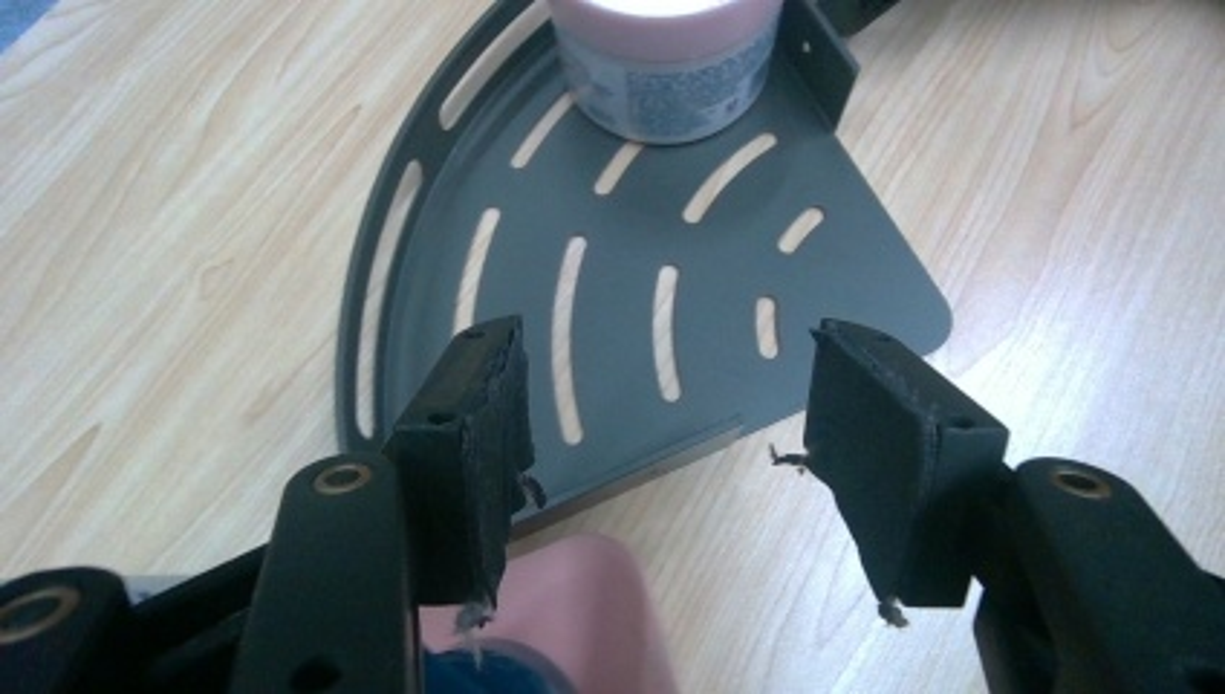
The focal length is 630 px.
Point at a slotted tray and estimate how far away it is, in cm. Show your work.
Position in the image: (495, 195)
Opposite edges: (341, 338), (833, 130)
Size in pixels = sqrt((833 - 341)**2 + (338 - 130)**2) = 534 px
Real size ~ 21.4 cm
Distance from the camera = focal length * real size / size in pixels = 630 * 21.4 / 534 = 25.2 cm
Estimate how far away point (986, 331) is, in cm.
23.7
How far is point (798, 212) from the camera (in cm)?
25.6
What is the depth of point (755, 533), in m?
0.221
